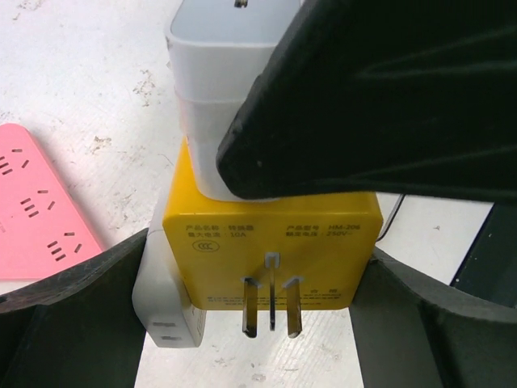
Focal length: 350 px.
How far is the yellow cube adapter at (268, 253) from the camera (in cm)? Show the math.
Physical size ≈ 6.5 cm
Opposite edges: (163, 224), (359, 278)
Size in pixels = sqrt((359 - 163)^2 + (278 - 224)^2) = 203 px
Depth = focal length * physical size / size in pixels = 350 * 6.5 / 203 = 11.2 cm
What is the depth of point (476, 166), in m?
0.06
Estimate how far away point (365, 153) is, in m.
0.06
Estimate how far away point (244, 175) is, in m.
0.07
